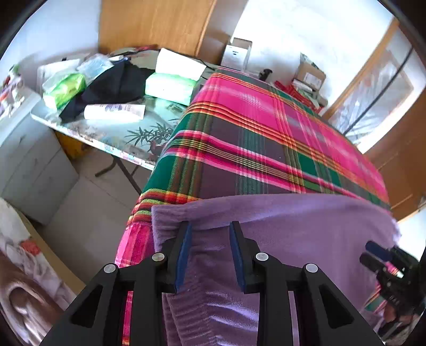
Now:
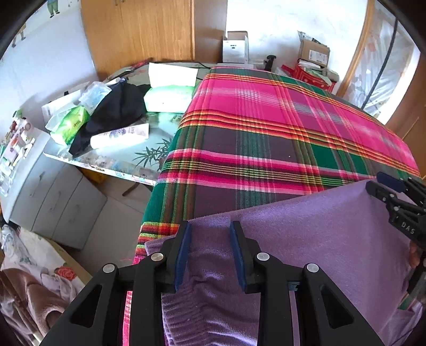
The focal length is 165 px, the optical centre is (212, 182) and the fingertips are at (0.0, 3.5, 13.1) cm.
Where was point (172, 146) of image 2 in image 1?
[181, 127]
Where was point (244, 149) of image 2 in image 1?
[244, 143]
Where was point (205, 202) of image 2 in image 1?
[210, 180]
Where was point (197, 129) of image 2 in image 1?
[207, 117]
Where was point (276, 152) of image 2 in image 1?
[269, 151]
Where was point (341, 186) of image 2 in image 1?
[323, 193]
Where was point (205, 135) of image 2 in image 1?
[213, 123]
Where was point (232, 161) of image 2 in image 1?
[234, 151]
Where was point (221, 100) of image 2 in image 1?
[228, 98]
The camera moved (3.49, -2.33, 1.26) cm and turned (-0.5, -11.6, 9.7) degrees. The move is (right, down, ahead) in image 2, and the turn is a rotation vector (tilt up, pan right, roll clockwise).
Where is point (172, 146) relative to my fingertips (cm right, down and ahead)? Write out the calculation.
In image 1: (181, 127)
Lens distortion: small
With the camera's turn undone = (181, 127) rotated by (0.5, 11.6, -9.7) degrees = (206, 130)
Disparity in x = 206 − 172 = 34 px
Pixels from centre = 206 − 212 = -6 px
Depth = (focal length × move right − pixels from centre × move ahead) ÷ disparity = (165 × 3.49 − (-6) × 1.26) ÷ 34 = (575.85 − (-7.56)) ÷ 34 = 583.41 ÷ 34 = 17.2 cm
Right of the camera ≈ -4.3 cm
Down from the camera ≈ -3.9 cm
Offset = (right, down, depth) − fingertips = (-4.3, -3.9, 17.2) − (0.0, 3.5, 13.1) = (-4.3, -7.4, 4.1) cm
Between the fingers? no
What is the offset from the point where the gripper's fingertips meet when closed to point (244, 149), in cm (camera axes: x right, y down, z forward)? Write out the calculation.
In image 1: (244, 143)
Lens distortion: small
With the camera's turn undone = (244, 143) rotated by (0.5, 11.6, -9.7) degrees = (273, 131)
Disparity in x = 273 − 244 = 29 px
Pixels from centre = 273 − 212 = 61 px
Depth = (focal length × move right − pixels from centre × move ahead) ÷ disparity = (165 × 3.49 − 61 × 1.26) ÷ 29 = (575.85 − 76.86) ÷ 29 = 498.99 ÷ 29 = 17.2 cm
Right of the camera ≈ 3.4 cm
Down from the camera ≈ -3.6 cm
Offset = (right, down, depth) − fingertips = (3.4, -3.6, 17.2) − (0.0, 3.5, 13.1) = (3.4, -7.1, 4.1) cm
Between the fingers? no
